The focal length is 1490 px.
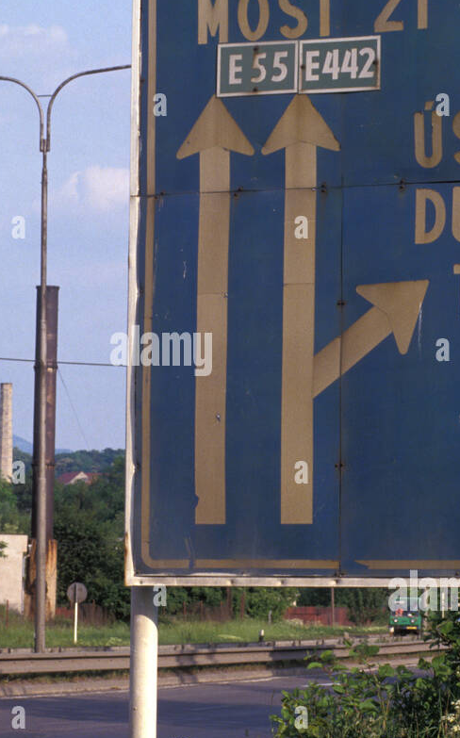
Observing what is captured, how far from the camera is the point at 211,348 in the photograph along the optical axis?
7.73 meters

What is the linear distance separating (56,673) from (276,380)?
2039 centimetres

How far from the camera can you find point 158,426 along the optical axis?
7725 millimetres

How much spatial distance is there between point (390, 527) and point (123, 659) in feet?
73.5

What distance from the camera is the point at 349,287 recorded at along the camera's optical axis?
762cm

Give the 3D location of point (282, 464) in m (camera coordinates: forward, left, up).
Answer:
(7.57, -0.27, -0.48)

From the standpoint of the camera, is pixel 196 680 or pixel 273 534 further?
pixel 196 680

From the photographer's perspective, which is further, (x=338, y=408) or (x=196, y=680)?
(x=196, y=680)

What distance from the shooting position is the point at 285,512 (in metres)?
7.54

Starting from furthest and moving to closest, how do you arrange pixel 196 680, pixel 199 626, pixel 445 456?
pixel 199 626 → pixel 196 680 → pixel 445 456

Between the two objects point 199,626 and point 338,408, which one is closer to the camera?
point 338,408

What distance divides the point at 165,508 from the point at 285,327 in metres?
1.12

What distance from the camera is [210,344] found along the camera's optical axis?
7.73 meters

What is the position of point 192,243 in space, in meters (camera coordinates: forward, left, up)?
(7.77, 0.19, 0.65)

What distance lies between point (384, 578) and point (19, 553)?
60584 millimetres

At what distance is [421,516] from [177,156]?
225 cm

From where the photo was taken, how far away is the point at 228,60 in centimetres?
783

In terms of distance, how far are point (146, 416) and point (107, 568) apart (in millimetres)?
53076

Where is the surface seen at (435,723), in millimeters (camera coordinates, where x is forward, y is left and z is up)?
(10191, -1405, -2419)

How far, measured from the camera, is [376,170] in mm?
7659

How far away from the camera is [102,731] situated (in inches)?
702

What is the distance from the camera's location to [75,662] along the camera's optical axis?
88.7 feet

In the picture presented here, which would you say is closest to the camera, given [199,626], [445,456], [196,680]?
[445,456]
